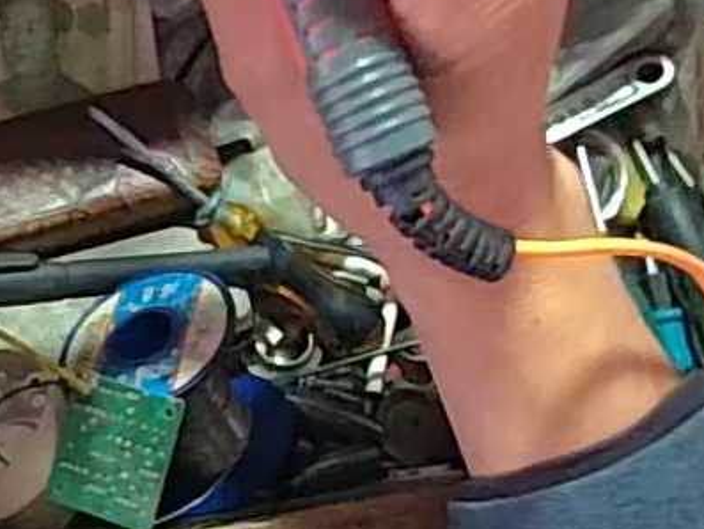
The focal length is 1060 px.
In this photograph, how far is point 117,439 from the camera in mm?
325

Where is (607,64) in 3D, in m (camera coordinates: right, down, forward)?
(0.097, -0.076, 0.437)

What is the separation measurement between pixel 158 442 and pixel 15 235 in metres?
0.111

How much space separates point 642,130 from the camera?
0.454 m

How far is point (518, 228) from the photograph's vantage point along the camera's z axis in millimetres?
259

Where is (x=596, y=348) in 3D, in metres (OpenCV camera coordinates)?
(0.058, 0.021, 0.266)

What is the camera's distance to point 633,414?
27.3 cm

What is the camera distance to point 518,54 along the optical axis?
0.703 feet

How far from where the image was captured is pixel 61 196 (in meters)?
0.387

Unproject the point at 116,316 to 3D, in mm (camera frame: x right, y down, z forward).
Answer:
(-84, 19, 367)

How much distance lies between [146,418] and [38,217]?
102 mm

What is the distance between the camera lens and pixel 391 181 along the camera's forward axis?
0.669ft

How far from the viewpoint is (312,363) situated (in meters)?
0.425

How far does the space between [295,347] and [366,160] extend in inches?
9.25

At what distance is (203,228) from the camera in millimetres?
404
